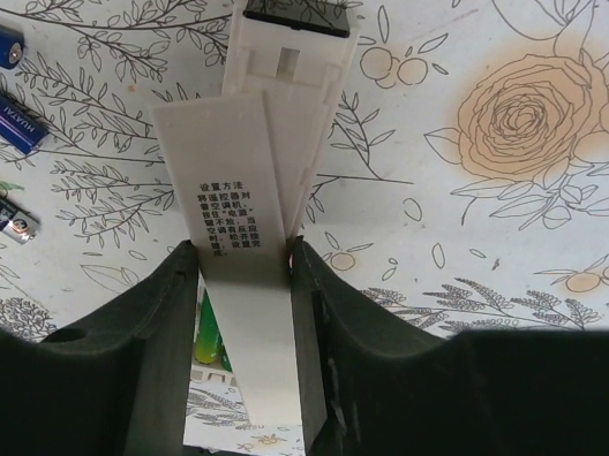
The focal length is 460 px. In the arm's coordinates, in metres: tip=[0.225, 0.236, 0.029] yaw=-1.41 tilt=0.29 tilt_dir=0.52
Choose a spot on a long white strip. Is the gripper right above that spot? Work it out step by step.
Long white strip: pixel (216, 147)
Where the gripper would land: (246, 252)
Offset right in the picture ≈ -0.006 m
Offset up in the picture ≈ 0.045 m
Picture right, in the arm's axes = (cos(yaw), sin(yaw)) = (cos(-1.41), sin(-1.41)) = (0.160, -0.987)
Picture up, in the arm's axes = (-sin(yaw), cos(yaw)) = (0.987, 0.160)
Move = offset right * picture right + offset up * picture up = -0.006 * (0.160, -0.987) + 0.045 * (0.987, 0.160) = (0.043, 0.013) m
Goal = tip + move = (0.225, 0.236) + (0.043, 0.013) = (0.268, 0.249) m
Length of the move = sqrt(0.043^2 + 0.013^2) = 0.045 m
Lined up (within 0.02 m)? 0.045 >= 0.02, so no
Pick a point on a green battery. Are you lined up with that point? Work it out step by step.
Green battery: pixel (208, 347)
Where the gripper would land: (246, 252)
Offset right in the picture ≈ -0.015 m
Offset up in the picture ≈ -0.046 m
Picture right, in the arm's axes = (cos(yaw), sin(yaw)) = (cos(-1.41), sin(-1.41)) = (0.160, -0.987)
Picture up, in the arm's axes = (-sin(yaw), cos(yaw)) = (0.987, 0.160)
Move = offset right * picture right + offset up * picture up = -0.015 * (0.160, -0.987) + (-0.046) * (0.987, 0.160) = (-0.048, 0.007) m
Goal = tip + move = (0.225, 0.236) + (-0.048, 0.007) = (0.177, 0.243) m
Length of the move = sqrt((-0.048)^2 + 0.007^2) = 0.049 m
Lined up (within 0.02 m)? 0.049 >= 0.02, so no
